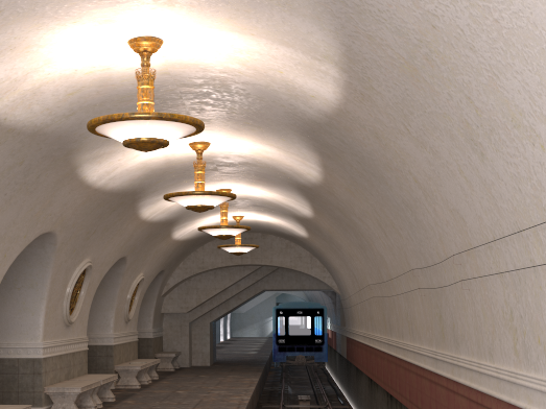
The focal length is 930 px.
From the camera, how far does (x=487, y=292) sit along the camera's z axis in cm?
764

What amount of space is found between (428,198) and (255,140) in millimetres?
4141

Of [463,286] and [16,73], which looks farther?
[463,286]

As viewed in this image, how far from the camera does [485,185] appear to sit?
646cm

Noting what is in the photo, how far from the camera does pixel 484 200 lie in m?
6.70

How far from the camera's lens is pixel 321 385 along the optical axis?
31331mm

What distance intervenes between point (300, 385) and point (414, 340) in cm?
2378

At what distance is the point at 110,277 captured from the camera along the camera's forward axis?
20.0m

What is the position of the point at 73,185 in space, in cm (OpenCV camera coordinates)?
(-268, -27, 1232)

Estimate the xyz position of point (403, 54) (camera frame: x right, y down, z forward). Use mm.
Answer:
(815, -939, 6037)

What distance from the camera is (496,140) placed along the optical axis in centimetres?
572

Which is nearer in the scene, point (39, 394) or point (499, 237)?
point (499, 237)

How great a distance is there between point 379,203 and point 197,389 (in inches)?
401

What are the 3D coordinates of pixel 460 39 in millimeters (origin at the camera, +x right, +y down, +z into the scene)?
(985, -869, 5095)

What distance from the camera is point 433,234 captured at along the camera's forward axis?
29.8 feet

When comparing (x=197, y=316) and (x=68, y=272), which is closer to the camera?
(x=68, y=272)

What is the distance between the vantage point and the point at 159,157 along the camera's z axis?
13.3 m

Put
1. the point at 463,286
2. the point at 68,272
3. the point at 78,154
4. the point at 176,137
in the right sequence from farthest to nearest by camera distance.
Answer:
1. the point at 68,272
2. the point at 78,154
3. the point at 463,286
4. the point at 176,137

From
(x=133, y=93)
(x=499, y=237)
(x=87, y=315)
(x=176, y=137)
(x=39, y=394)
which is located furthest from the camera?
(x=87, y=315)

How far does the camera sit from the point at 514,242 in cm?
639

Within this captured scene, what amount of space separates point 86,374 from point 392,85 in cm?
1224

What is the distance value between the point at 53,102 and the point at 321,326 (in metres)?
28.6

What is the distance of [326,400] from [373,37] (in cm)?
2193
